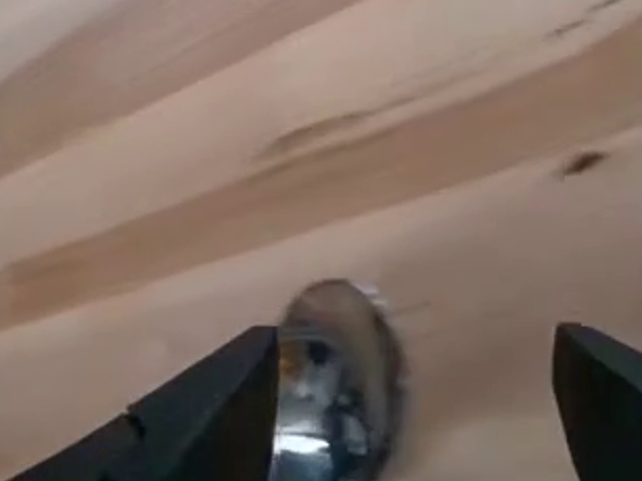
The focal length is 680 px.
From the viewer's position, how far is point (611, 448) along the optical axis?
8.4cm

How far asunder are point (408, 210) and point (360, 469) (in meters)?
0.05

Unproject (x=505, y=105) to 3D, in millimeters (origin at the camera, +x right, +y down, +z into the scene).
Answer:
(35, -26, 128)

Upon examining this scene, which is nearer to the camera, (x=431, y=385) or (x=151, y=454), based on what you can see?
(x=151, y=454)

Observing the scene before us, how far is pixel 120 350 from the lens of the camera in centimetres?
17.8

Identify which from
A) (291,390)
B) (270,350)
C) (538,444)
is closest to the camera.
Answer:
(270,350)

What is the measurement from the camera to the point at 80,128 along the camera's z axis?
0.19m

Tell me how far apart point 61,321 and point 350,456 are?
9.7 cm

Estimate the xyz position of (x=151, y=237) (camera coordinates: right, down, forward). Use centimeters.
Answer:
(-4.3, -0.1, 17.5)

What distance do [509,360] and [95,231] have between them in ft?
0.38

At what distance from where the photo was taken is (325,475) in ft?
0.46

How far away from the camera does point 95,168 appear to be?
0.19 metres

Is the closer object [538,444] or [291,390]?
[538,444]

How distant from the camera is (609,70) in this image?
11.9 cm

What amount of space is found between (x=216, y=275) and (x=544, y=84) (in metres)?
0.09

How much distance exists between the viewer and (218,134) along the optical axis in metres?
0.17

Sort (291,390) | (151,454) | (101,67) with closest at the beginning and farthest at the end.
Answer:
(151,454) → (291,390) → (101,67)

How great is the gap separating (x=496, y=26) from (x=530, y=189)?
3.3cm

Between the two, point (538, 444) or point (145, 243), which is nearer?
point (538, 444)

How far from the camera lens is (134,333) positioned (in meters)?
0.18

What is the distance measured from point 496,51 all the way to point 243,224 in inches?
2.69

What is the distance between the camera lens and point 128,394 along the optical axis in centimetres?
17.6

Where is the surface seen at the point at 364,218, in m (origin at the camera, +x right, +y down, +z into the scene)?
(0.009, -0.005, 0.143)
